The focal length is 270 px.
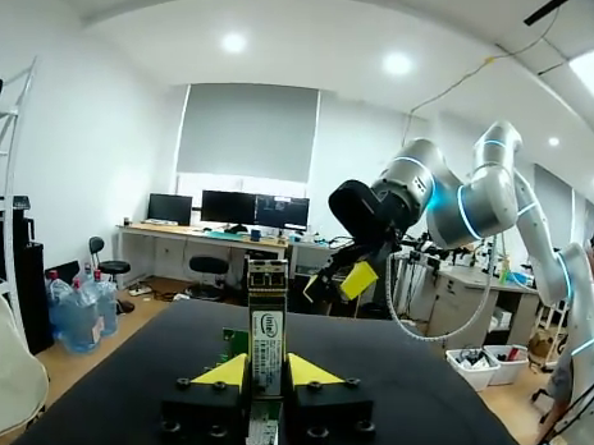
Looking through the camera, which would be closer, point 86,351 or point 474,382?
point 86,351

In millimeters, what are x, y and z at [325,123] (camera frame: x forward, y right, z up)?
(3011, 355, 1167)

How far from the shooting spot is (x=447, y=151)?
295.4 cm

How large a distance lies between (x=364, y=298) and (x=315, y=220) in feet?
3.390

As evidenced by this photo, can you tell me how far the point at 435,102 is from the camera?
2694 millimetres

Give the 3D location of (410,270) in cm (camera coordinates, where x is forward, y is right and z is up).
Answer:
(249.2, 113.8, -44.6)

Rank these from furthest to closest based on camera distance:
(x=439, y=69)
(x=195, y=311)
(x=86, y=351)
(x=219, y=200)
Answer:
(x=219, y=200)
(x=439, y=69)
(x=86, y=351)
(x=195, y=311)

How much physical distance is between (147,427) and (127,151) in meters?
2.929

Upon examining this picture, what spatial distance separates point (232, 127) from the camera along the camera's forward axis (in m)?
3.023

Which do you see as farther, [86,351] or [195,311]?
[86,351]

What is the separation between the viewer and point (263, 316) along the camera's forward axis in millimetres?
114

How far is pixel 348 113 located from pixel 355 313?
228.3 centimetres

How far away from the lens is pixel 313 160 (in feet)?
9.941

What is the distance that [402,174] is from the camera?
0.409 meters

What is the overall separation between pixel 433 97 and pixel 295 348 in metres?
3.148

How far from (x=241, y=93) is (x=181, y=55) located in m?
0.929

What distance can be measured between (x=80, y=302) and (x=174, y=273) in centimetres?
192.0

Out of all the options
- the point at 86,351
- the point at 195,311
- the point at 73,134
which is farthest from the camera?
the point at 73,134

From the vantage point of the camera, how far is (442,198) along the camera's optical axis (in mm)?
422

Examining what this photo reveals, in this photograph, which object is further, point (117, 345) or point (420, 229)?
point (420, 229)

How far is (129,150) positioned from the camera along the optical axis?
246.1 cm

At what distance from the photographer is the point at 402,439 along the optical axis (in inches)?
10.22

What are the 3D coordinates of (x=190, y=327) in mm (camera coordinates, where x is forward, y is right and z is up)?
(527, -234, -231)
